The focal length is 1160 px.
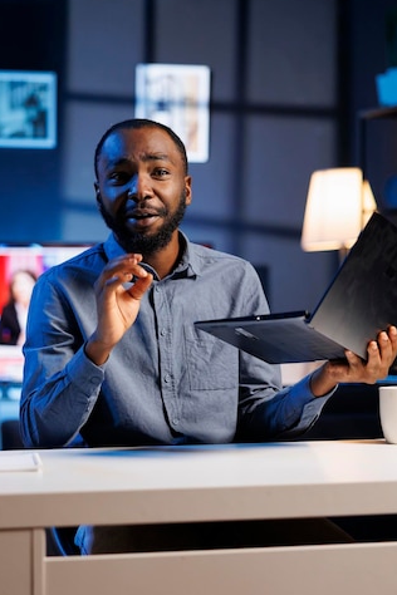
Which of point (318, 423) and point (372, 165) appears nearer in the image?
point (318, 423)

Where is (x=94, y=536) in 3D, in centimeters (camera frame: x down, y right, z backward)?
(35, -15, -171)

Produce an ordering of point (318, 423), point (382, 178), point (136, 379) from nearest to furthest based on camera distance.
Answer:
point (136, 379) < point (318, 423) < point (382, 178)

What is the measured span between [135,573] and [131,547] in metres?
0.42

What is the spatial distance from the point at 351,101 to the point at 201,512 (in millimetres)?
5865

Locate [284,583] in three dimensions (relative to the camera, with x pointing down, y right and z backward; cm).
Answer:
(34, 10, -136)

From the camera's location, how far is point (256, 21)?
6844 mm

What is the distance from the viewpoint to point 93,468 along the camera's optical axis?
4.91 feet

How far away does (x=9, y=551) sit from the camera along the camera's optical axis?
1.27 m

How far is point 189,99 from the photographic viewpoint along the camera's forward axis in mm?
6750

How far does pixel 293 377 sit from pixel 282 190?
2.55 meters

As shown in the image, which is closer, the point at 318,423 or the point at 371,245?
the point at 371,245

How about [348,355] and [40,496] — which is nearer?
[40,496]

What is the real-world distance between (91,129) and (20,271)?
3.16 ft

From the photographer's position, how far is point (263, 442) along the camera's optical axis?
2002mm

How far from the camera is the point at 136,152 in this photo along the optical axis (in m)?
2.09

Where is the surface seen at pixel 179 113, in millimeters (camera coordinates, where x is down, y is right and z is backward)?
(-1066, -113, -6747)

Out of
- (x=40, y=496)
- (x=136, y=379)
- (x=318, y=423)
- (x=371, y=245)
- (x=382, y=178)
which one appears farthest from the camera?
(x=382, y=178)

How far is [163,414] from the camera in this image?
2.02 metres

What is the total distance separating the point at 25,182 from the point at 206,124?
1.11m

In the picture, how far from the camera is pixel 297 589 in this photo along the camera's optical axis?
1360 mm

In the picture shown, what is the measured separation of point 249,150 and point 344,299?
5216 mm

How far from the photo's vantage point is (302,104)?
6.90 metres
